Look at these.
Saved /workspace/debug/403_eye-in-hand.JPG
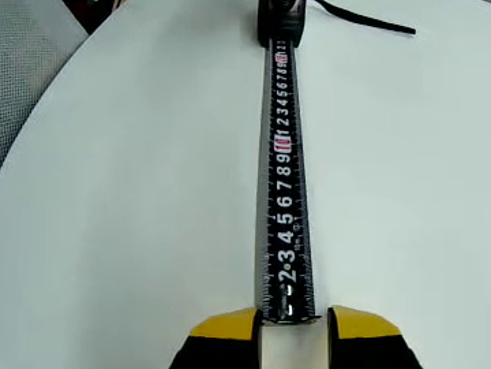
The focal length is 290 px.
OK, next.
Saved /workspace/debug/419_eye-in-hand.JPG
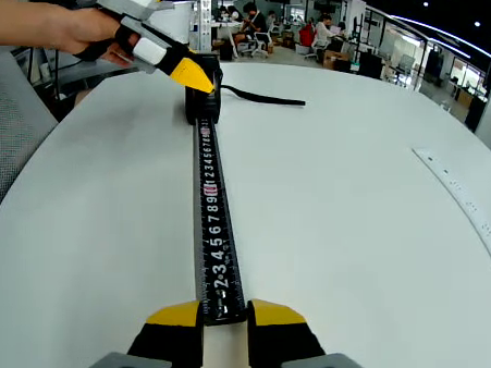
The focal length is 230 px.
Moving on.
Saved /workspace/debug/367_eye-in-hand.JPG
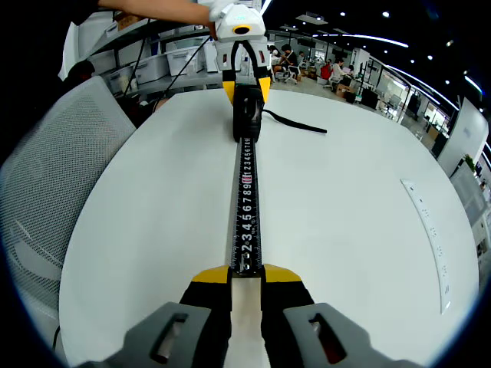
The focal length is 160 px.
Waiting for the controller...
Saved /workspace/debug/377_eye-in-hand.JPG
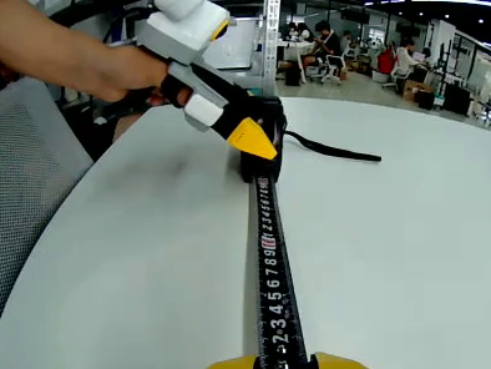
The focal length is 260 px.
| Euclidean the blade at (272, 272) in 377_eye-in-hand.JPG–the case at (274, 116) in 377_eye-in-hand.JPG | 17.2 cm. |
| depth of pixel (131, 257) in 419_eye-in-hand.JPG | 14.1 cm. |
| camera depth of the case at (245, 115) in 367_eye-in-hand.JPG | 23.0 cm. |
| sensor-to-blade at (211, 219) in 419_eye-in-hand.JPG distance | 15.7 cm. |
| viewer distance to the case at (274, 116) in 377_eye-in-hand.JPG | 27.2 cm. |
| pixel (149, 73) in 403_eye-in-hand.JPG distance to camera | 24.6 cm. |
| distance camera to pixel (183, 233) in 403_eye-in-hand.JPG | 15.7 cm. |
